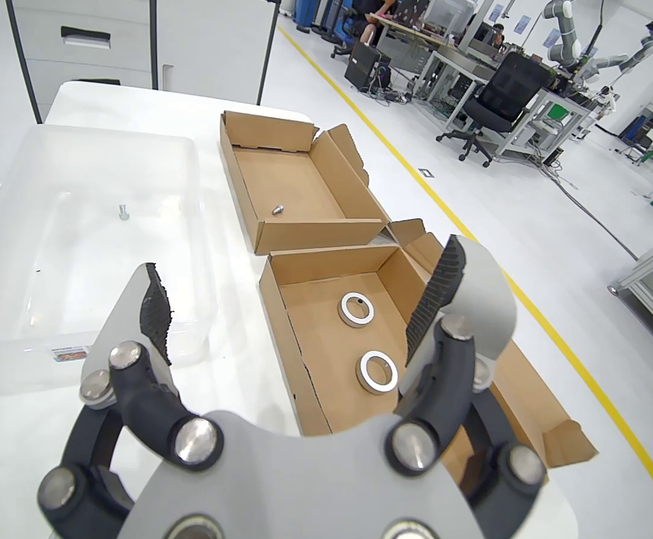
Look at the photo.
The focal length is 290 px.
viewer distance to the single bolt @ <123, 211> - 37.4 cm.
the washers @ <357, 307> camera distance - 42.5 cm.
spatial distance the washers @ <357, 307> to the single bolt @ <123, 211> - 35.4 cm.
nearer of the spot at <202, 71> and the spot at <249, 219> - The spot at <249, 219>.
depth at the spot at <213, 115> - 63.4 cm.
